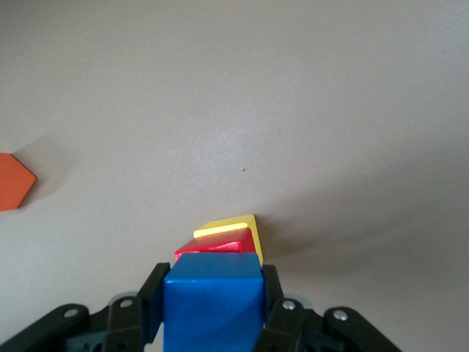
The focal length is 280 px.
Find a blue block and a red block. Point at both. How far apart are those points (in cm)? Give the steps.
Blue block: pixel (212, 290), depth ≈ 13.6 cm
Red block: pixel (237, 241), depth ≈ 18.8 cm
Difference across the image ≈ 1.6 cm
Depth difference = 18.8 − 13.6 = 5.2 cm
Total distance = √(difference across the image² + depth difference²) = √(1.6² + 5.2²) = 5.4 cm
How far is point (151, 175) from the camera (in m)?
0.308
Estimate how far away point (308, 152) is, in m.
0.276
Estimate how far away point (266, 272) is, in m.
0.143
